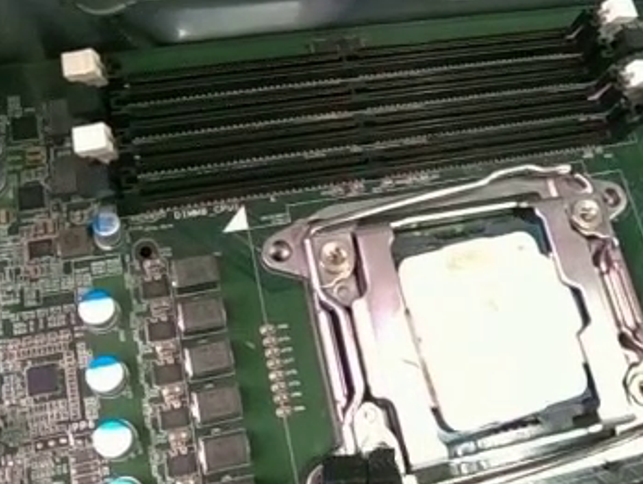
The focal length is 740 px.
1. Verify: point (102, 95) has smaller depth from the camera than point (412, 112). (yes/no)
yes
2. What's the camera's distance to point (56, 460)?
162 mm
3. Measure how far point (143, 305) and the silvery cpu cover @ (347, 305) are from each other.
49 mm
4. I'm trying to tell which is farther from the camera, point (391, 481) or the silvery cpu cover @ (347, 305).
the silvery cpu cover @ (347, 305)
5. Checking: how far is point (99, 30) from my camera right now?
187 mm
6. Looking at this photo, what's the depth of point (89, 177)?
163 mm
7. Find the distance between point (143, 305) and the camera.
175 mm
